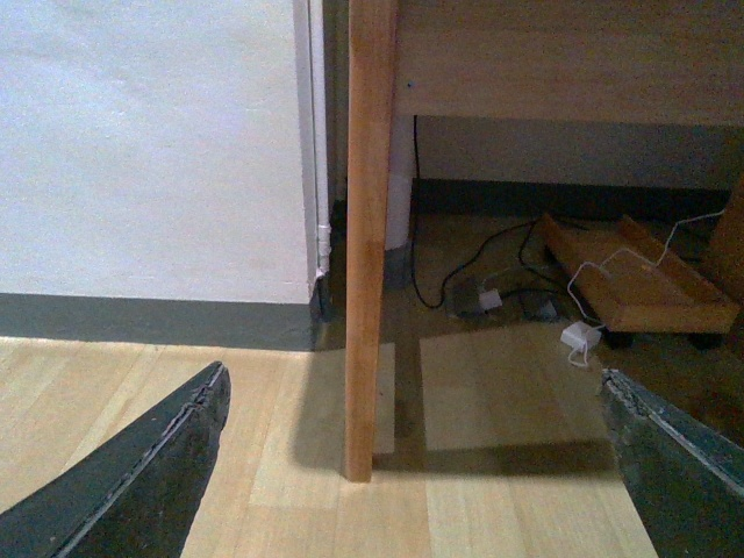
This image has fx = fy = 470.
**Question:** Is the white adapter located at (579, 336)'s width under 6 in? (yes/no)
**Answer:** yes

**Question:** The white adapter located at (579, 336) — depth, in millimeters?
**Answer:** 964 mm

